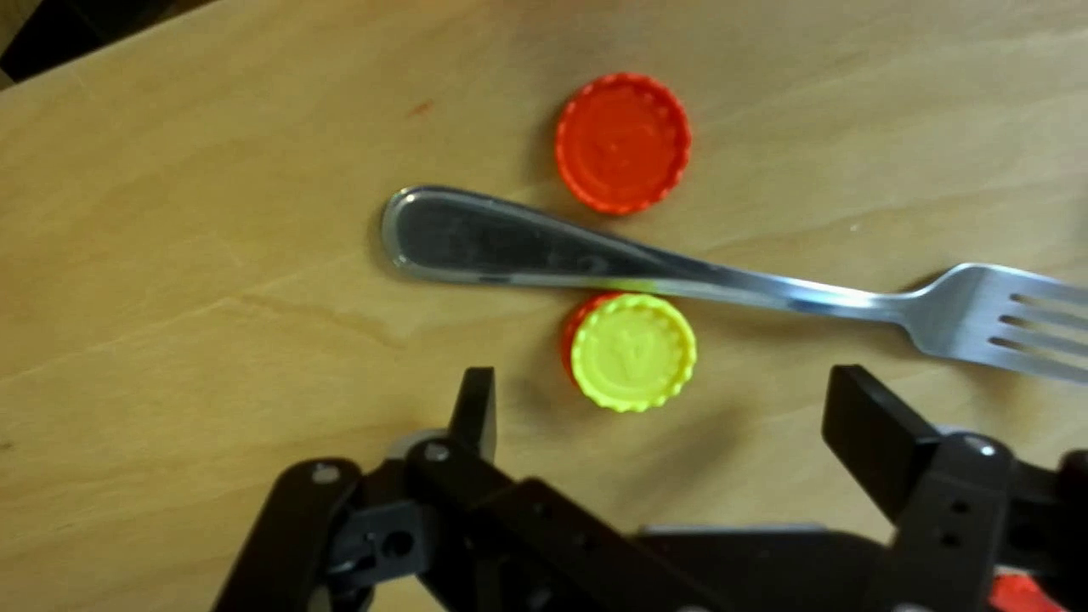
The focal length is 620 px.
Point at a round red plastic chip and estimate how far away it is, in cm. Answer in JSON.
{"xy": [625, 133], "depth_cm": 14.5}
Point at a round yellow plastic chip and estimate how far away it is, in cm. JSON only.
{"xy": [632, 347], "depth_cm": 16.1}
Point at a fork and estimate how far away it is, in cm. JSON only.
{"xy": [991, 315], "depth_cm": 16.4}
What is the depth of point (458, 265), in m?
0.157
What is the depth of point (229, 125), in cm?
14.6
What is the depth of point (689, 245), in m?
0.159
